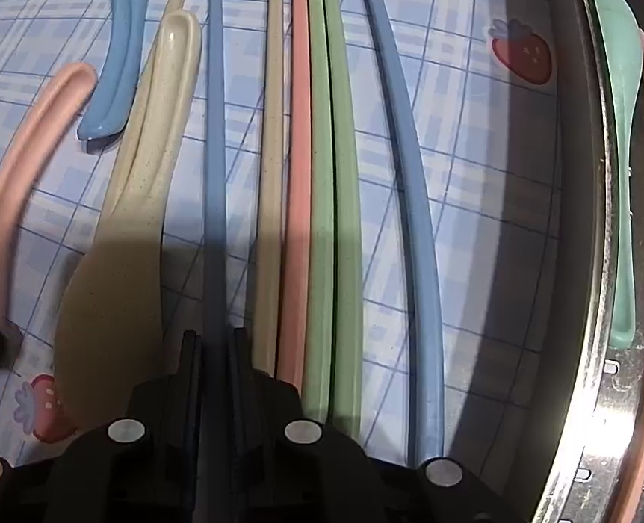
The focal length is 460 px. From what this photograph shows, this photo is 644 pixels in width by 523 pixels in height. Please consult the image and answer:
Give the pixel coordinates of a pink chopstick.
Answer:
(298,147)

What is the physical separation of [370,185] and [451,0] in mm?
87

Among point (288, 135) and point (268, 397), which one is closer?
point (268, 397)

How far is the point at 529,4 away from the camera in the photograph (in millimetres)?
151

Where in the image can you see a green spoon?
(621,117)

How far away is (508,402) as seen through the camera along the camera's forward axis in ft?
0.398

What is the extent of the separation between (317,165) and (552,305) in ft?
0.273

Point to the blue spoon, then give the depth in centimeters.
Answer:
(128, 13), 15.9 centimeters

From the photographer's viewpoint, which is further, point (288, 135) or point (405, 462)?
point (288, 135)

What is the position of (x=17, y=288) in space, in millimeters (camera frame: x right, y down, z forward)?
(-109, 12, 141)

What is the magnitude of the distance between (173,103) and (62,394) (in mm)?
104

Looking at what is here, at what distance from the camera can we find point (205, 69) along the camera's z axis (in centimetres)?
15.5

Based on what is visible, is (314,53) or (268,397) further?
(314,53)

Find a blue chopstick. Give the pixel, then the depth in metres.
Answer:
(216, 117), 0.149 metres

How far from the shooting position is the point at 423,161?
14.0cm

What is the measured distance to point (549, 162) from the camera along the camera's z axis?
5.36 inches

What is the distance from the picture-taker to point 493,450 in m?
0.118

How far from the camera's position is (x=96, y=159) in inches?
5.92

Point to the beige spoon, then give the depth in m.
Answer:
(128, 207), 0.136 m

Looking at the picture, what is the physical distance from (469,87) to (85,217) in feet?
0.465

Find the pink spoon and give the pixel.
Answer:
(24, 169)

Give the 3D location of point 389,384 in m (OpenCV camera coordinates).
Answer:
(0.020, 0.034, 0.125)

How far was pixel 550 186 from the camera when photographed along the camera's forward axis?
0.441 feet
